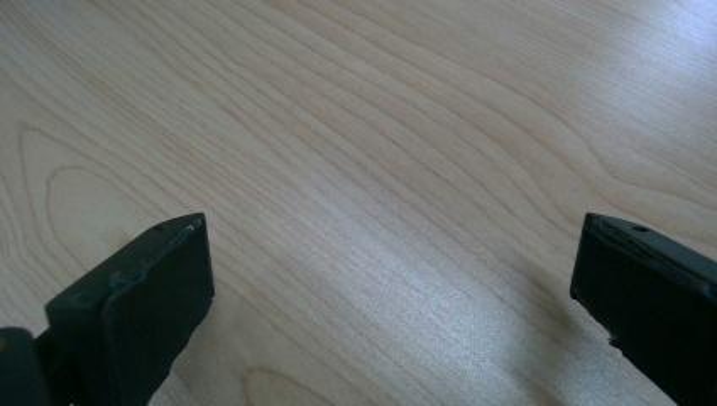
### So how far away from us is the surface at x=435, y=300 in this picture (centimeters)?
10.4

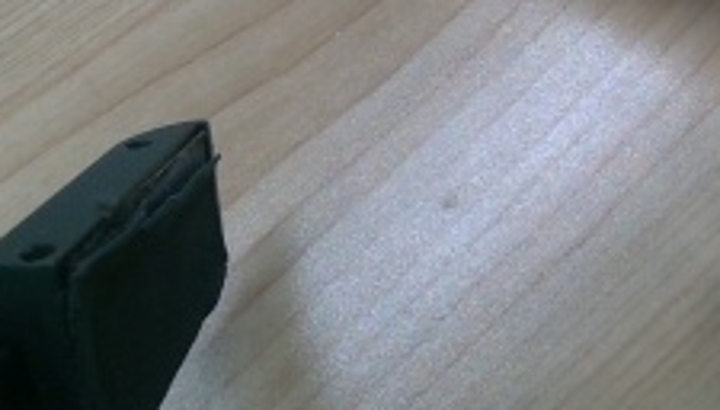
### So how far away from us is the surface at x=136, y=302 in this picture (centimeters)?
8.0

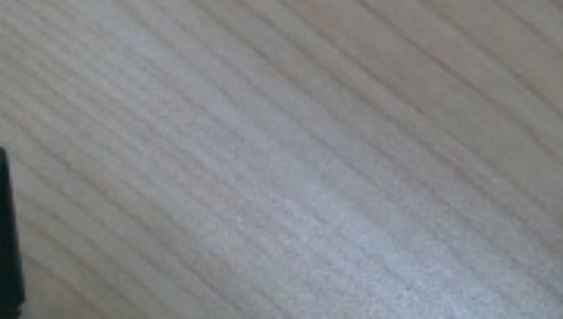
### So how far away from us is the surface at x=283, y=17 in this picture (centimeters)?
12.6

